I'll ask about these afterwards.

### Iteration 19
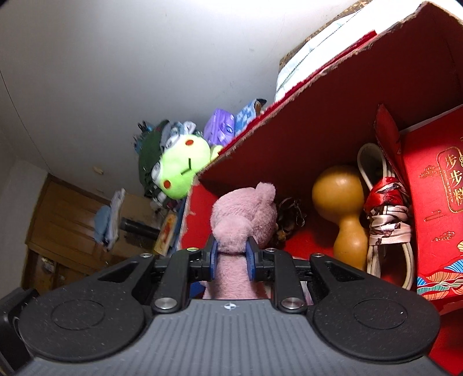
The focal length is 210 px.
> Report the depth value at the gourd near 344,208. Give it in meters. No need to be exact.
0.18 m
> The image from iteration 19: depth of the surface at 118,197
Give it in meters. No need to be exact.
1.18 m
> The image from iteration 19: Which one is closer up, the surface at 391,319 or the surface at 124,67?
the surface at 391,319

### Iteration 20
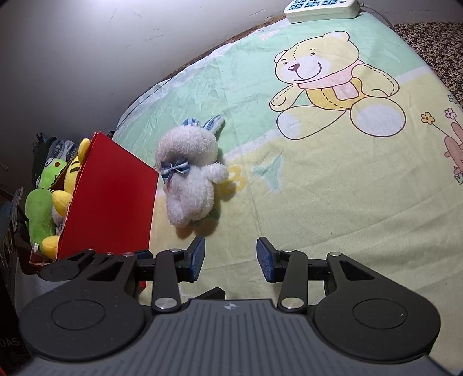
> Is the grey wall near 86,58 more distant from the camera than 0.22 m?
yes
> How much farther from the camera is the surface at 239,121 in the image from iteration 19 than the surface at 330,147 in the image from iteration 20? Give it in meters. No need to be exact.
0.41 m
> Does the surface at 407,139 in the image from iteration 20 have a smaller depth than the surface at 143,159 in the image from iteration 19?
yes
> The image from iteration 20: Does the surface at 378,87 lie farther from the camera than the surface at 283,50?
no
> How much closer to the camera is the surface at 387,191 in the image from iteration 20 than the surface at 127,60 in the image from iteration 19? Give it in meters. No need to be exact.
0.43 m
